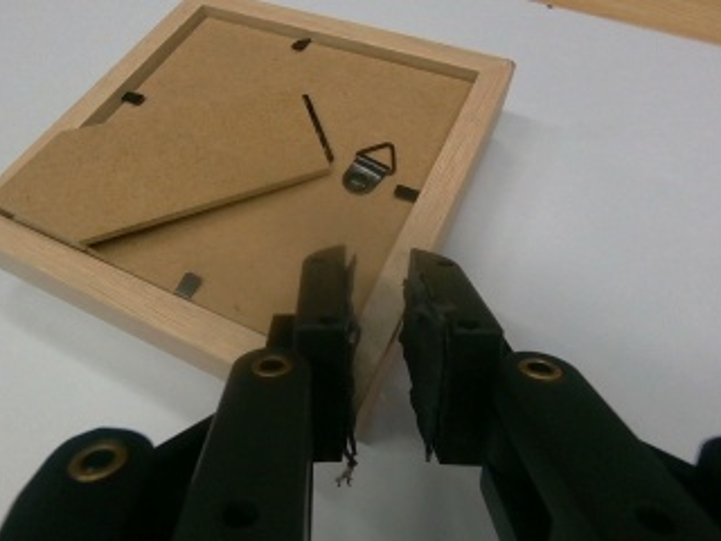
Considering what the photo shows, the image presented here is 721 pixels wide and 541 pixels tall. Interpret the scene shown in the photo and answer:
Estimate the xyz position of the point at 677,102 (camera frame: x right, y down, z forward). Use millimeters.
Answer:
(116, -62, 187)

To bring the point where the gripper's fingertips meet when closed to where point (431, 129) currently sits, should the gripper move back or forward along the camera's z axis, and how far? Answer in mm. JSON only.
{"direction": "forward", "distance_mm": 32}

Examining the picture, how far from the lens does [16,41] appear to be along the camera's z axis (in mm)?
215

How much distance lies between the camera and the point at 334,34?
0.548ft

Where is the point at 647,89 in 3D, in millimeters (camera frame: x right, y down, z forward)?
(108, -69, 192)

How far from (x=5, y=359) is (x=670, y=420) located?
0.596 ft

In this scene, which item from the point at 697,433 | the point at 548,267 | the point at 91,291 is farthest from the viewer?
the point at 548,267

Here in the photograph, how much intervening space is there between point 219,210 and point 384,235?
0.042 metres

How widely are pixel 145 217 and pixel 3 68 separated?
0.160 m

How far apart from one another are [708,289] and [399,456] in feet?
0.334

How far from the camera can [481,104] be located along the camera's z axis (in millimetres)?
145

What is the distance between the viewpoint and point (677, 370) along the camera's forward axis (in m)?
0.134

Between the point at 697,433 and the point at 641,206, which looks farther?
the point at 641,206

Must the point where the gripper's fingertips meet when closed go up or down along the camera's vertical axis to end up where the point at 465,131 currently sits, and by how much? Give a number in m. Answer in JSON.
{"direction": "up", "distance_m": 0.045}

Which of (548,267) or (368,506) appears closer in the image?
(368,506)

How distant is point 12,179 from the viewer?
0.387 feet

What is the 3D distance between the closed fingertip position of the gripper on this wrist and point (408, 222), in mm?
20

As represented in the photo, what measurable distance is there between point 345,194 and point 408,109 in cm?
4.3

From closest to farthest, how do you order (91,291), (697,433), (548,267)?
1. (91,291)
2. (697,433)
3. (548,267)

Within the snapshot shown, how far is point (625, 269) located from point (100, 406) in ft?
0.510

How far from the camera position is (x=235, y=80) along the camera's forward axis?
163 mm

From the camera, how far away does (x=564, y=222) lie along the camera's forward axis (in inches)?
6.29

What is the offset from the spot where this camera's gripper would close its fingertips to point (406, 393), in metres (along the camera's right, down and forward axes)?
(0.010, 0.025, 0.015)

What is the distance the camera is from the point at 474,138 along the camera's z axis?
0.135 meters

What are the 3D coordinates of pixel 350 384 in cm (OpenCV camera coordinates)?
(-0.2, 1.8, 7.8)

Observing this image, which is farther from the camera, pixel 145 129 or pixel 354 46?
pixel 354 46

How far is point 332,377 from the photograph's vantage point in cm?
7.6
